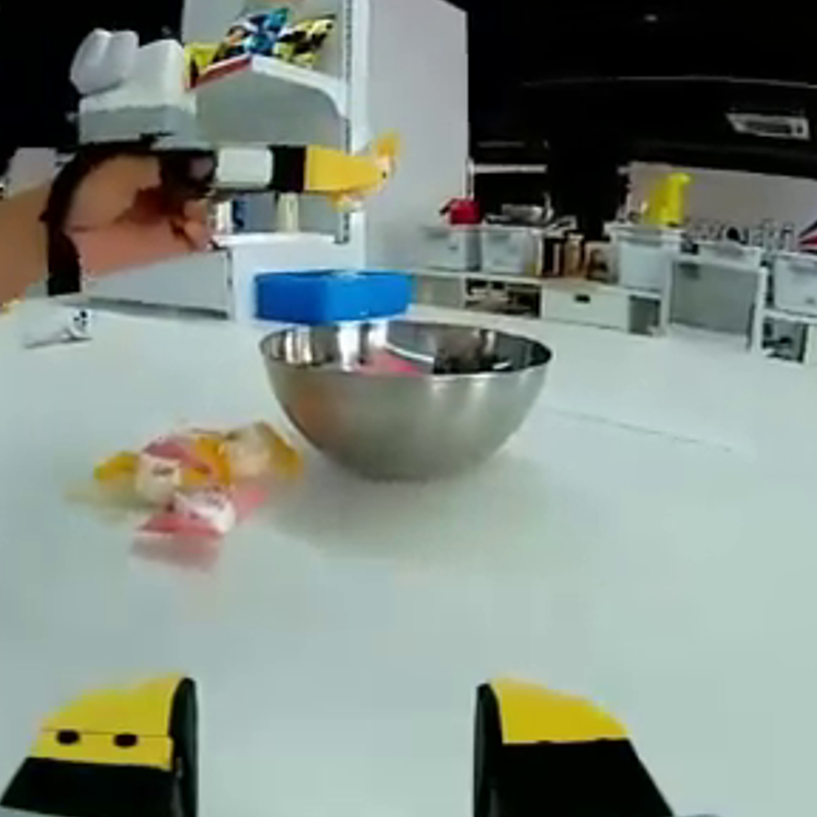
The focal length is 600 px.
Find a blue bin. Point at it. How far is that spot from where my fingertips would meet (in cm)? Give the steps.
Where the fingertips would meet: at (398, 639), depth ≈ 12.8 cm
Blue bin: at (293, 296), depth ≈ 110.1 cm
Ahead = object depth - fingertip depth = 110.1 - 12.8 = 97.3 cm
Right of the fingertips ≈ -11.3 cm
Down from the fingertips ≈ -24.0 cm
Total distance = √(ahead² + right² + down²) = √(97.3² + (-11.3)² + (-24.0)²) = 100.9 cm
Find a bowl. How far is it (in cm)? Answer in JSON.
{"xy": [392, 395], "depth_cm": 32.4}
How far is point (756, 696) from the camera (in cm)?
17.9
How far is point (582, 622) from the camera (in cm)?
24.5
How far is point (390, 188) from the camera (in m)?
3.140
